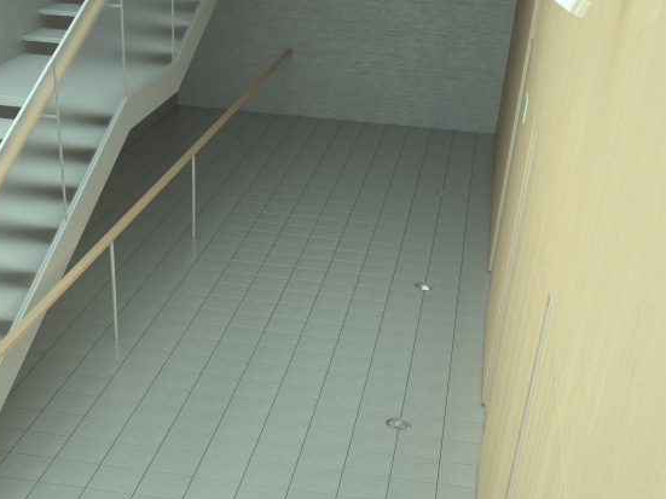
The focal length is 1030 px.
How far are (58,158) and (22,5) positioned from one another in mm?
3808

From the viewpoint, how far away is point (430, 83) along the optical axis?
16.5 metres

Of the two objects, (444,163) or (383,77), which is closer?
(444,163)

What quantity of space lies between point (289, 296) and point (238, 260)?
1039 millimetres

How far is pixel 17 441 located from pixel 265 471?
1.75 m

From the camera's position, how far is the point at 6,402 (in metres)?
7.59

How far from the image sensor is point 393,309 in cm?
985

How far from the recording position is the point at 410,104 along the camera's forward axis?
16573 mm

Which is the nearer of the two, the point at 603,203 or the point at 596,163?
the point at 603,203

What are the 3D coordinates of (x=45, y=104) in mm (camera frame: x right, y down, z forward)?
(-1888, -896, 7423)

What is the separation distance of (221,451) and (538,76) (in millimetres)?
3258

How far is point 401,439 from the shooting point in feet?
24.6

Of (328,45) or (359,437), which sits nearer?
(359,437)

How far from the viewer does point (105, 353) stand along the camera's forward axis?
853 centimetres

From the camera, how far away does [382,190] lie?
13.5 meters

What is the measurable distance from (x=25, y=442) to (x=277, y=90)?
10374mm

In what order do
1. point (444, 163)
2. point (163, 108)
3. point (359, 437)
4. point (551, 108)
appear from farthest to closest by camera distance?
point (163, 108) > point (444, 163) > point (359, 437) > point (551, 108)

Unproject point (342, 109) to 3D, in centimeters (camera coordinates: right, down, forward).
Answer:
(12, -189, 1672)

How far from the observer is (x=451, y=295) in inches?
405

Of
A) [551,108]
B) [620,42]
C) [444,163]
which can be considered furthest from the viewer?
[444,163]

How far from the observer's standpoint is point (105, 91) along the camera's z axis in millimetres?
8671

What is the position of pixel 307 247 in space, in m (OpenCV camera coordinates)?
(-0.26, -0.01, 11.32)

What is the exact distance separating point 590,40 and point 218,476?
3.54 metres
